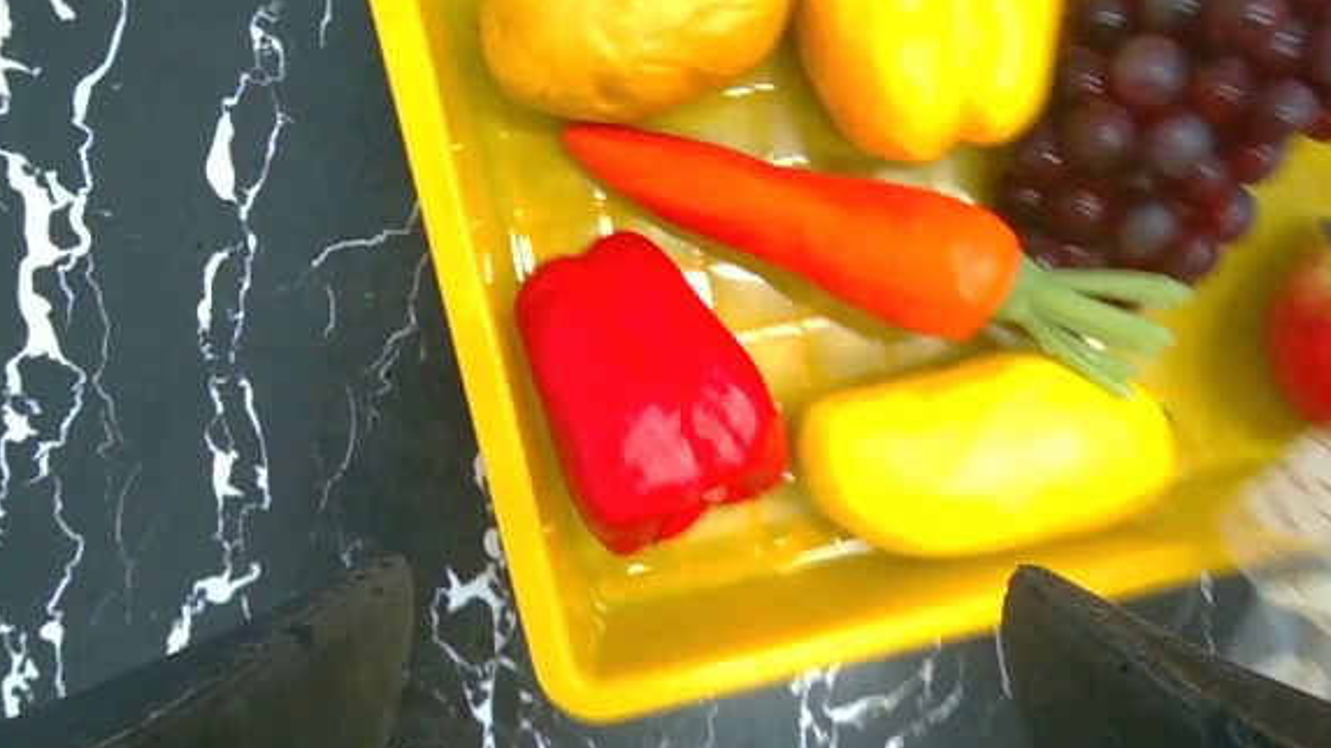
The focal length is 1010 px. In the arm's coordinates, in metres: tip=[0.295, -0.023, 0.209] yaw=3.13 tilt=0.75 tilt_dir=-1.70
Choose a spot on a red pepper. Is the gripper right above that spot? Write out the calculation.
Red pepper: at (665, 421)
Going straight down, the gripper lands at: (656, 471)
Error right in the image ≈ 0.003 m
Error up in the image ≈ 0.013 m
Image right, in the arm's axes = (cos(yaw), sin(yaw)) = (cos(3.13), sin(3.13)) = (-1.000, 0.012)
Image up, in the arm's axes = (-sin(yaw), cos(yaw)) = (-0.012, -1.000)
Move = error right · image right + error up · image up = 0.003 · (-1.000, 0.012) + 0.013 · (-0.012, -1.000) = (-0.003, -0.013) m
Target = tip + move = (0.295, -0.023) + (-0.003, -0.013) = (0.292, -0.036) m
Distance to move = √((-0.003)² + (-0.013)²) = 0.013 m
Lined up (within 0.02 m)? 0.013 < 0.02, so yes
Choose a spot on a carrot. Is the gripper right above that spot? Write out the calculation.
Carrot: at (911, 254)
Going straight down, the gripper lands at: (656, 471)
Error right in the image ≈ 0.075 m
Error up in the image ≈ 0.060 m
Image right, in the arm's axes = (cos(yaw), sin(yaw)) = (cos(3.13), sin(3.13)) = (-1.000, 0.012)
Image up, in the arm's axes = (-sin(yaw), cos(yaw)) = (-0.012, -1.000)
Move = error right · image right + error up · image up = 0.075 · (-1.000, 0.012) + 0.060 · (-0.012, -1.000) = (-0.076, -0.059) m
Target = tip + move = (0.295, -0.023) + (-0.076, -0.059) = (0.219, -0.082) m
Distance to move = √((-0.076)² + (-0.059)²) = 0.096 m
Lined up (within 0.02 m)? 0.096 ≥ 0.02, so no
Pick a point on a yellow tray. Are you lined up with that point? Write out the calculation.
Yellow tray: at (760, 598)
Going straight down, the gripper lands at: (656, 471)
Error right in the image ≈ 0.037 m
Error up in the image ≈ -0.050 m
Image right, in the arm's axes = (cos(yaw), sin(yaw)) = (cos(3.13), sin(3.13)) = (-1.000, 0.012)
Image up, in the arm's axes = (-sin(yaw), cos(yaw)) = (-0.012, -1.000)
Move = error right · image right + error up · image up = 0.037 · (-1.000, 0.012) + (-0.050) · (-0.012, -1.000) = (-0.036, 0.050) m
Target = tip + move = (0.295, -0.023) + (-0.036, 0.050) = (0.259, 0.027) m
Distance to move = √((-0.036)² + 0.050²) = 0.062 m
Lined up (within 0.02 m)? 0.062 ≥ 0.02, so no
